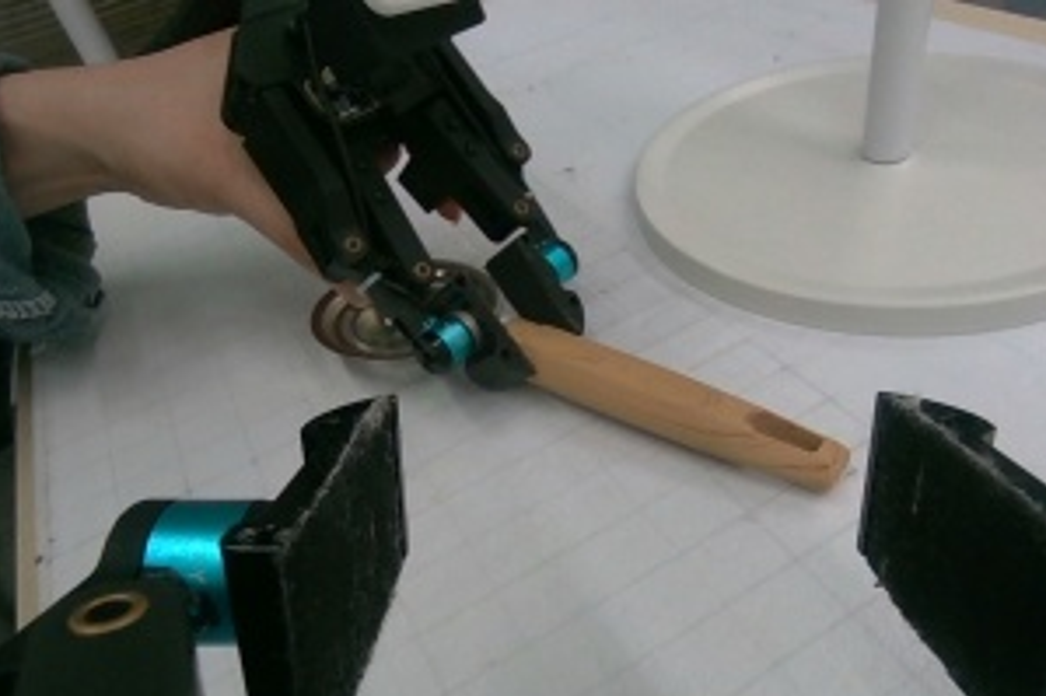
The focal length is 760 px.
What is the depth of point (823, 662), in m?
0.179
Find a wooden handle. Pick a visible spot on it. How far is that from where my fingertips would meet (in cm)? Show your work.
Where the fingertips would meet: pixel (617, 462), depth ≈ 11.2 cm
Wooden handle: pixel (603, 379), depth ≈ 23.5 cm
Ahead = object depth − fingertip depth = 23.5 − 11.2 = 12.3 cm
Right of the fingertips ≈ 0.6 cm
Down from the fingertips ≈ -1.8 cm
Total distance = √(ahead² + right² + down²) = √(12.3² + 0.6² + (-1.8)²) = 12.4 cm
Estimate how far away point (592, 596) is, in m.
0.202
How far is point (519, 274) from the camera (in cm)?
26.1
